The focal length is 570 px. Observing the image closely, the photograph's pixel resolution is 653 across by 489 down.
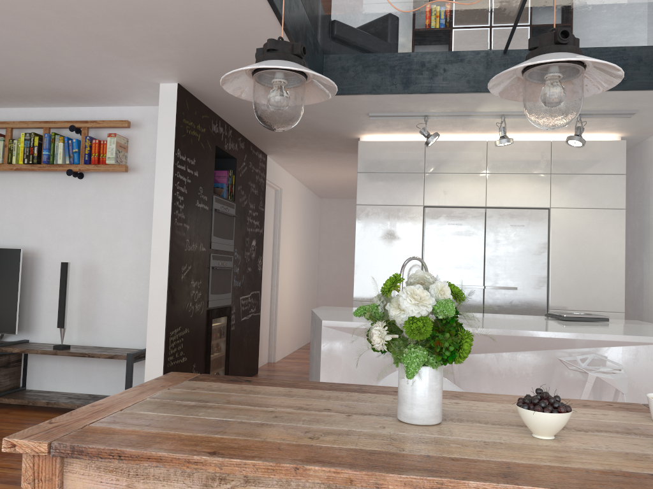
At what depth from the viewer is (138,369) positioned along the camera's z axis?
15.2 ft

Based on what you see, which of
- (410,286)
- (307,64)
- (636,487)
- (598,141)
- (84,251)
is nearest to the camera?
(636,487)

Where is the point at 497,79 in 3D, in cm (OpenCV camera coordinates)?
(51, -49, 169)

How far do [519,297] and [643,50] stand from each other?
2.23 m

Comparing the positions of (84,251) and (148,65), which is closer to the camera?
(148,65)

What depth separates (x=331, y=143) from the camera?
5.86 metres

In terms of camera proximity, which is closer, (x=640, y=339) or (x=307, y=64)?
(x=640, y=339)

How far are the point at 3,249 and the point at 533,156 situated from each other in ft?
15.3

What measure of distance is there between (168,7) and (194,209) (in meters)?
1.82

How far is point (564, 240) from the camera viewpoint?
507 cm

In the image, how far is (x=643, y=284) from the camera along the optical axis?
521 centimetres

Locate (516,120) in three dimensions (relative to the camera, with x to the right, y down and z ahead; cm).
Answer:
(160, -105, 477)

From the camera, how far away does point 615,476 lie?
124cm

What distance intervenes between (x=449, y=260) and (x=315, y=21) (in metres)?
2.53

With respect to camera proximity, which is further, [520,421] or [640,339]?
[640,339]

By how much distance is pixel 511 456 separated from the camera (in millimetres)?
1359

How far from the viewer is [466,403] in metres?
1.92

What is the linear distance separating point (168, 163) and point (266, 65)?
265 cm

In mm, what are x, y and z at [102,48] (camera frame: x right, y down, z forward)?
(-1387, -1220, 3508)

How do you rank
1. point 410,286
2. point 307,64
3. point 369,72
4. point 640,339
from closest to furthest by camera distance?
point 410,286, point 640,339, point 307,64, point 369,72

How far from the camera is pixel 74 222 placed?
4.78 metres

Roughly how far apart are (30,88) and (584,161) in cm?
468

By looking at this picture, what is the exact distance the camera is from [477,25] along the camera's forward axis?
3.68 metres
